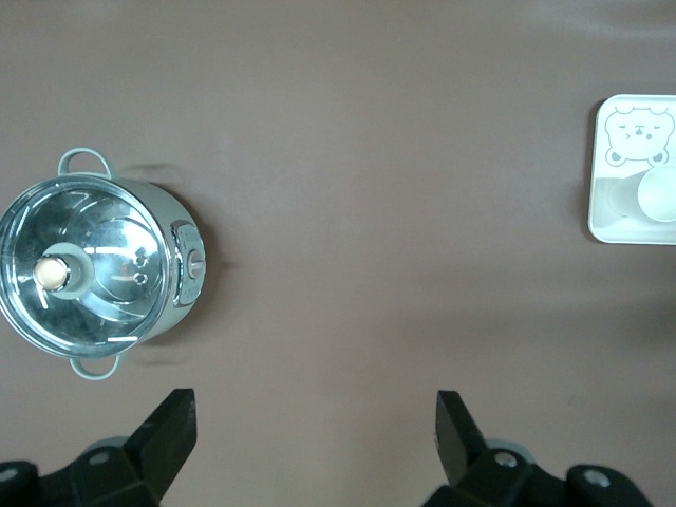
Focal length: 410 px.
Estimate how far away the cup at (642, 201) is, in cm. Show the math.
True size ≈ 6.1 cm
Edge pixels: (642, 172), (642, 218)
Size in pixels = 218 − 172 = 46 px
Depth = focal length × true size / size in pixels = 410 × 6.1 / 46 = 54.4 cm
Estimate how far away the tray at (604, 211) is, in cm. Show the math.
True size ≈ 22.6 cm
Edge pixels: (631, 94), (631, 244)
Size in pixels = 244 − 94 = 150 px
Depth = focal length × true size / size in pixels = 410 × 22.6 / 150 = 61.8 cm
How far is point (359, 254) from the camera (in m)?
0.65
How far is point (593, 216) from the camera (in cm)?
62.4
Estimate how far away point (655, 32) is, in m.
0.61
